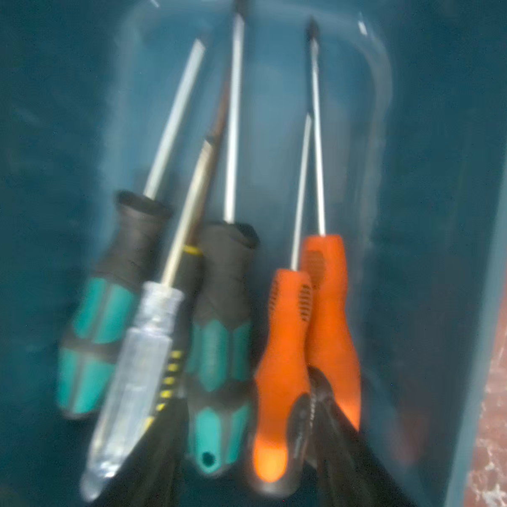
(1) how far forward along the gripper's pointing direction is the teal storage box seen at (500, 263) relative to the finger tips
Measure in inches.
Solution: 0.5 in
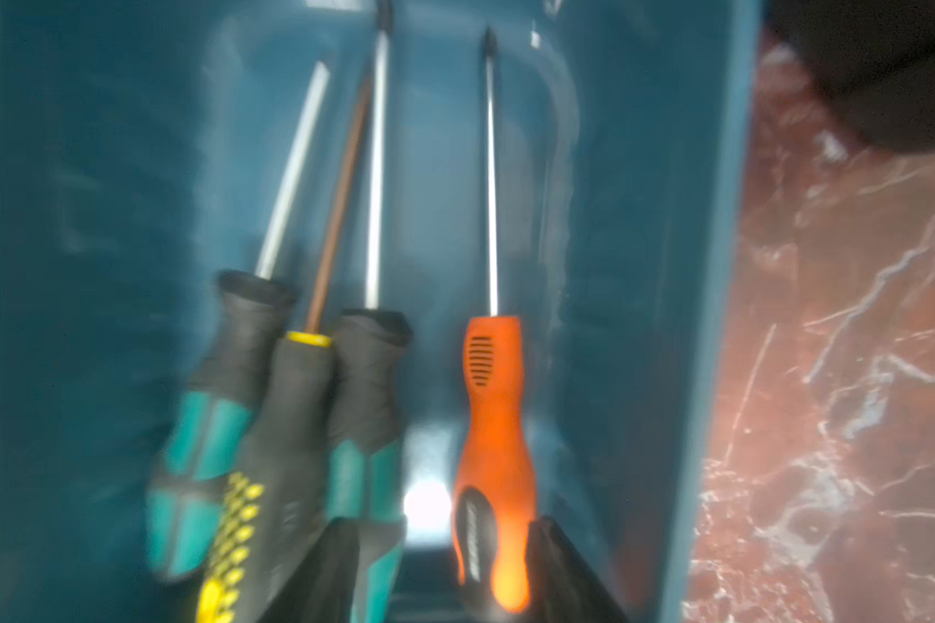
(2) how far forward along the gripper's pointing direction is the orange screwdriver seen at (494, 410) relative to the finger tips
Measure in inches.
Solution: 1.6 in
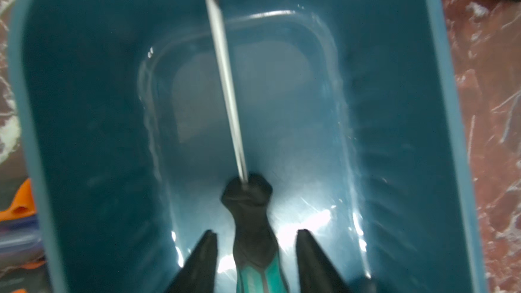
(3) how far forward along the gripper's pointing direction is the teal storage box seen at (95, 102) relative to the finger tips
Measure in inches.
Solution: 1.3 in
